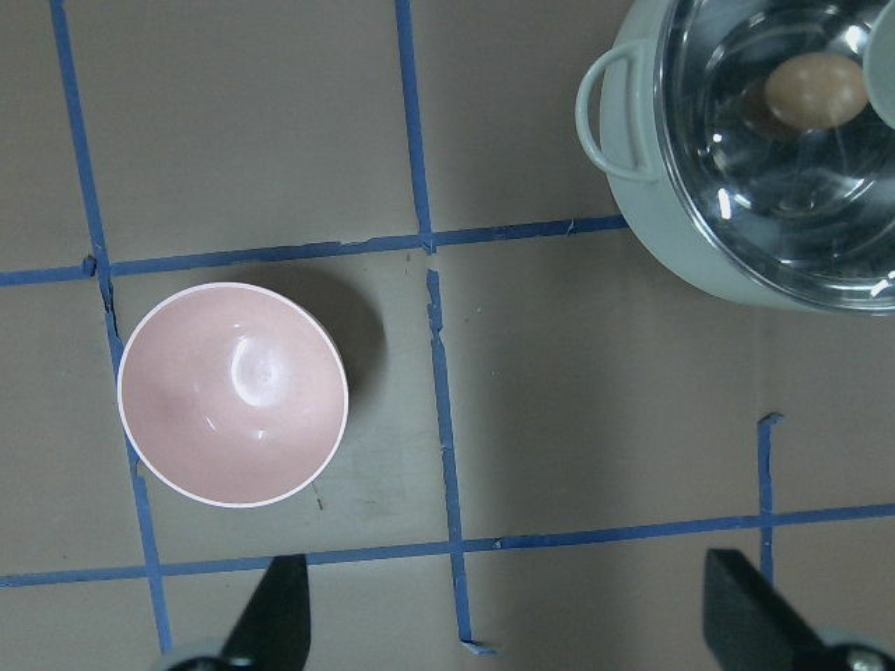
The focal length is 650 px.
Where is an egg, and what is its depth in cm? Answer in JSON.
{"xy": [815, 90], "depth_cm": 36.7}
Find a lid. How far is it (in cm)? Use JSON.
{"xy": [778, 150], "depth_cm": 40.7}
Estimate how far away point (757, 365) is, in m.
0.477
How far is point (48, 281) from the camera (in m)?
0.474
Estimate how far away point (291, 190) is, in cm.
46.2
